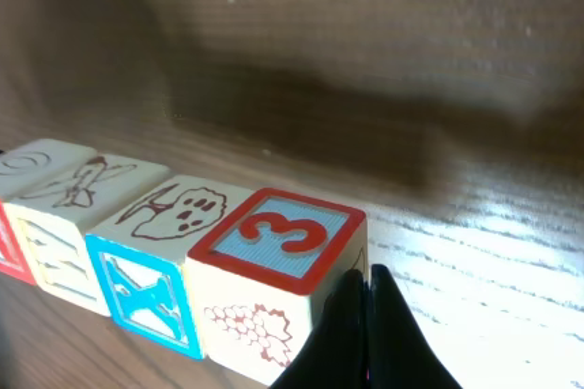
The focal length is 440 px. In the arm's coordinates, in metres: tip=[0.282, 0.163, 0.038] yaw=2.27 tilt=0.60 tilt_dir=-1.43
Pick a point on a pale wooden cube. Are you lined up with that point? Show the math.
Pale wooden cube: at (268, 261)
Where the gripper would land if lowered straight down: (433, 238)
Gap right in the picture ~ -0.014 m
Gap up in the picture ~ 0.010 m (measured in the arm's xy plane; from this camera angle, the point appears below the landing spot)
Picture right, in the arm's axes = (cos(yaw), sin(yaw)) = (cos(2.27), sin(2.27)) = (-0.644, 0.765)
Picture up, in the arm's axes = (-sin(yaw), cos(yaw)) = (-0.765, -0.644)
Move = gap right * picture right + gap up * picture up = -0.014 * (-0.644, 0.765) + 0.010 * (-0.765, -0.644) = (0.001, -0.017) m
Goal = tip + move = (0.282, 0.163) + (0.001, -0.017) = (0.283, 0.146) m
Length of the move = sqrt(0.001**2 + (-0.017)**2) = 0.017 m
Lined up (within 0.02 m)? 0.017 < 0.02, so yes
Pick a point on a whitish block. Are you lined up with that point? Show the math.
Whitish block: at (66, 206)
Where the gripper would land if lowered straight down: (433, 238)
Gap right in the picture ~ -0.074 m
Gap up in the picture ~ 0.016 m
Picture right, in the arm's axes = (cos(yaw), sin(yaw)) = (cos(2.27), sin(2.27)) = (-0.644, 0.765)
Picture up, in the arm's axes = (-sin(yaw), cos(yaw)) = (-0.765, -0.644)
Move = gap right * picture right + gap up * picture up = -0.074 * (-0.644, 0.765) + 0.016 * (-0.765, -0.644) = (0.035, -0.067) m
Goal = tip + move = (0.282, 0.163) + (0.035, -0.067) = (0.317, 0.096) m
Length of the move = sqrt(0.035**2 + (-0.067)**2) = 0.076 m
Lined up (within 0.02 m)? 0.076 >= 0.02, so no
